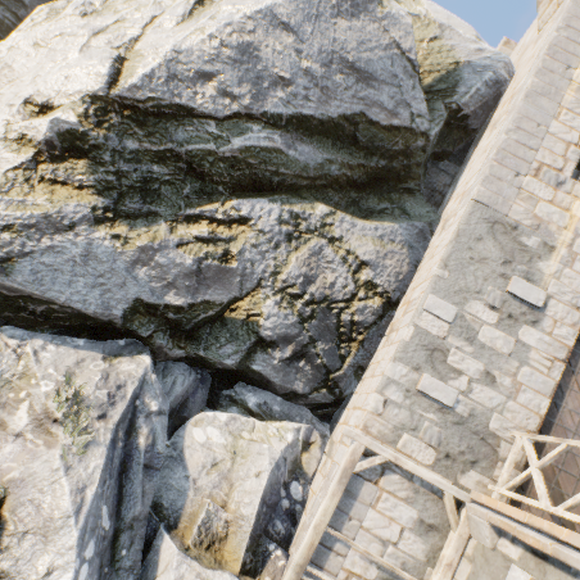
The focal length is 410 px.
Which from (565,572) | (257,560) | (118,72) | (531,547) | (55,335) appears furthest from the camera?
(118,72)

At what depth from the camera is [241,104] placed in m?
8.81

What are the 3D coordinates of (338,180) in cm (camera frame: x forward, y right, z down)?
(1050, 117, -266)

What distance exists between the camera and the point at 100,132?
799 centimetres

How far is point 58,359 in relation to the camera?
704 centimetres

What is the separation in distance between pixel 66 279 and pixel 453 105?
10.3 meters

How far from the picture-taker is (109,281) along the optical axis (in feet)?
25.0

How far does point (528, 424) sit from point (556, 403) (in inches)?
33.5

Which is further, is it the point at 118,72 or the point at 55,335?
the point at 118,72

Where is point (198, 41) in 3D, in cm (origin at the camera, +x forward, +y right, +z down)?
(856, -183, -486)

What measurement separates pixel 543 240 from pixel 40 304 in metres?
9.95

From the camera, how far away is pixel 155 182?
848 centimetres

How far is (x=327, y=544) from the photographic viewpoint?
6.80 m

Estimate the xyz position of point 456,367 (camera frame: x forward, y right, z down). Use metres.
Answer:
(7.84, 3.16, 1.52)

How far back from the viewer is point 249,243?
8.78m

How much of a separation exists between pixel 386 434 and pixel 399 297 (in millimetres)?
3663

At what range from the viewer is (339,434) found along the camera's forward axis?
28.0 ft

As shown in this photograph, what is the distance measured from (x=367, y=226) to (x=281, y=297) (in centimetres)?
275

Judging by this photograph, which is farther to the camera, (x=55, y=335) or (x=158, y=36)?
(x=158, y=36)

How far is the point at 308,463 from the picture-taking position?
8635 mm

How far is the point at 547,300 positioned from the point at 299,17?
803 centimetres

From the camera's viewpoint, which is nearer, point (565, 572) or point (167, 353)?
point (565, 572)

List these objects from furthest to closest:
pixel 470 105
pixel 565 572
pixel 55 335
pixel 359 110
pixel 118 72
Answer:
pixel 470 105 → pixel 359 110 → pixel 118 72 → pixel 55 335 → pixel 565 572
